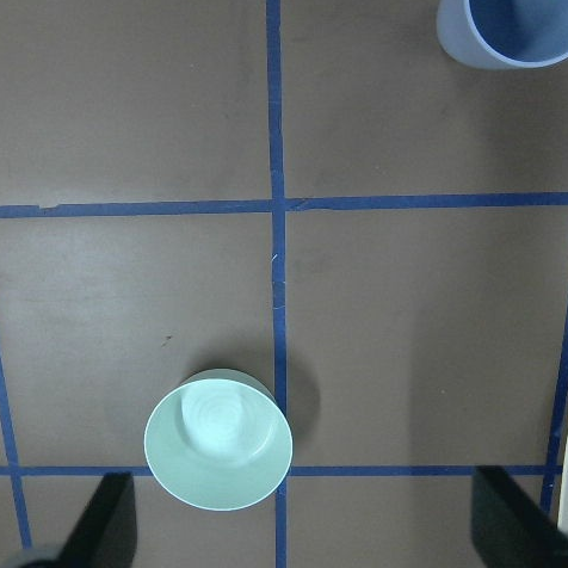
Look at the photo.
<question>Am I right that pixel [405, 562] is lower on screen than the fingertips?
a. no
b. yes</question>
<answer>b</answer>
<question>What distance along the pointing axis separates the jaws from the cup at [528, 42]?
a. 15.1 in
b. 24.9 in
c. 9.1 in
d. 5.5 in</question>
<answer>c</answer>
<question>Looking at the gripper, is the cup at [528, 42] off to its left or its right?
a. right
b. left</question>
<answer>a</answer>
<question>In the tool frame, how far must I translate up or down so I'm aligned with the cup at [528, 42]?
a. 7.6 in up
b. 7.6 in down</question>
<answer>a</answer>
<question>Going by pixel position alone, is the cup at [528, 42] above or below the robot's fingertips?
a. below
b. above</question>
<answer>b</answer>
